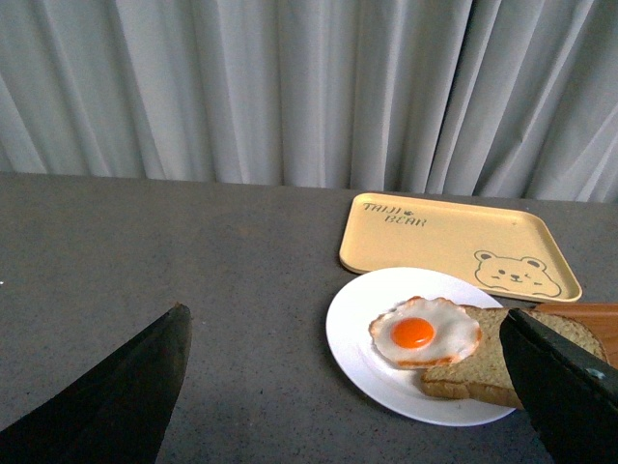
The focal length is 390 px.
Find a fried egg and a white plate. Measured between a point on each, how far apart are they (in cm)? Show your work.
Fried egg: at (424, 333), depth ≈ 38.7 cm
White plate: at (362, 343), depth ≈ 40.0 cm
Offset in the image plane ≈ 6.2 cm
Depth offset = 40.0 − 38.7 = 1.3 cm
Distance = √(offset in the image plane² + depth offset²) = √(6.2² + 1.3²) = 6.3 cm
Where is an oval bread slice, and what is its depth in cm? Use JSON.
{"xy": [488, 363], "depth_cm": 33.8}
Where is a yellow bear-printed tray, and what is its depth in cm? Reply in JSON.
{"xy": [453, 242], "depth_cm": 58.0}
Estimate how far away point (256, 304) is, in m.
0.459
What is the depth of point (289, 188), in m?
0.735
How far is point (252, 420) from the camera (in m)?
0.334
